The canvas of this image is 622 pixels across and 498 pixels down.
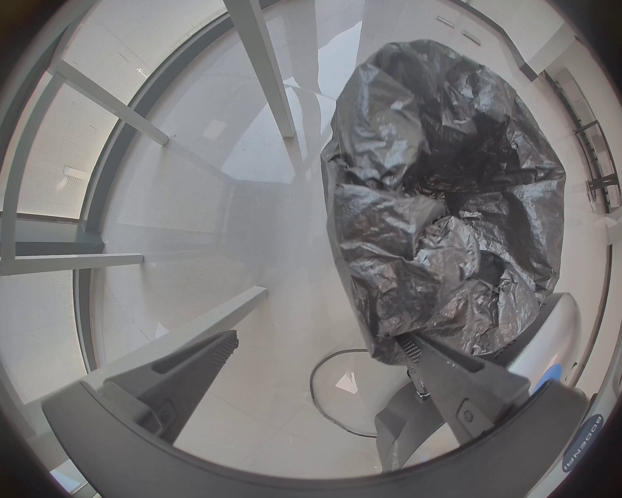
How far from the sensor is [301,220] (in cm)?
31.5

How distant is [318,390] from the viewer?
31.6cm

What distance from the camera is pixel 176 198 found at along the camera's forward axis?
0.335m

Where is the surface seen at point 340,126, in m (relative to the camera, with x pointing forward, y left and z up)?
(0.085, -0.017, 0.071)

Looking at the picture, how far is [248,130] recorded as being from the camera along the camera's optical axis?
0.322 metres

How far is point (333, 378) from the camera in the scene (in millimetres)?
313

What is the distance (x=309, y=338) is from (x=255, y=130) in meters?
0.456

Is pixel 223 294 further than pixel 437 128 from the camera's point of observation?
Yes

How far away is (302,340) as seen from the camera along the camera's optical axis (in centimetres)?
31.7

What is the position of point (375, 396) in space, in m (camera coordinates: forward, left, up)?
(0.303, -0.149, -0.342)

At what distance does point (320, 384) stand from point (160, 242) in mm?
507

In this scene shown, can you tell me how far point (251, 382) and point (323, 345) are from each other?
206 mm

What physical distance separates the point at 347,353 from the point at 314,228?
25.7cm

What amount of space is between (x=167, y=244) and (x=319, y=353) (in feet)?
1.400

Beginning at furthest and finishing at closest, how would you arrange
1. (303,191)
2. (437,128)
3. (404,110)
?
(303,191), (437,128), (404,110)

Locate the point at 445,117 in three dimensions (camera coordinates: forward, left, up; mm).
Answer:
(86, -101, 99)

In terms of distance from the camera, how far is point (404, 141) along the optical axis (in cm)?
7.1

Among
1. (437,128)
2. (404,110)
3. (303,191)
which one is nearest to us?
(404,110)

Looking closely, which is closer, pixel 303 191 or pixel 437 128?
pixel 437 128

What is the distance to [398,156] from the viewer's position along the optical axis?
7.0 centimetres

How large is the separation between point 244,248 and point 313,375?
0.307 meters

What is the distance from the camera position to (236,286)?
32.6cm
